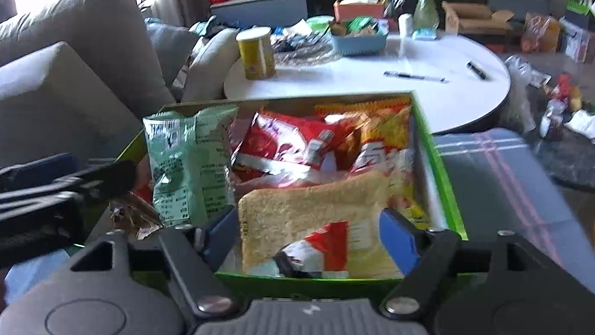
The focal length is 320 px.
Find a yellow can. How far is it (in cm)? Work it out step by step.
Location: (254, 40)
Opposite edges: (240, 55), (272, 51)
Size in pixels = √((272 − 240)² + (55 − 51)²) = 32 px
Physical size ≈ 7.9 cm
Depth = focal length × physical size ÷ size in pixels = 320 × 7.9 ÷ 32 = 79.0 cm
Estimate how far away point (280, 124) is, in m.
0.270
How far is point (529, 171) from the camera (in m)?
0.269
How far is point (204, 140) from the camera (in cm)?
23.7
